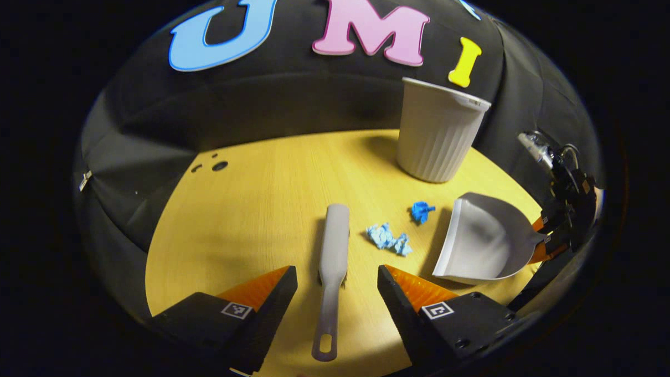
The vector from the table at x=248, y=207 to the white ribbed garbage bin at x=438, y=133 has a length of 42 centimetres.
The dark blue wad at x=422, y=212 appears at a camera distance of 30 centimetres.
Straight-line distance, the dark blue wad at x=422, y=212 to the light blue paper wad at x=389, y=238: 10 centimetres.
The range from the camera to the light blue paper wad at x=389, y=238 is 26 centimetres.
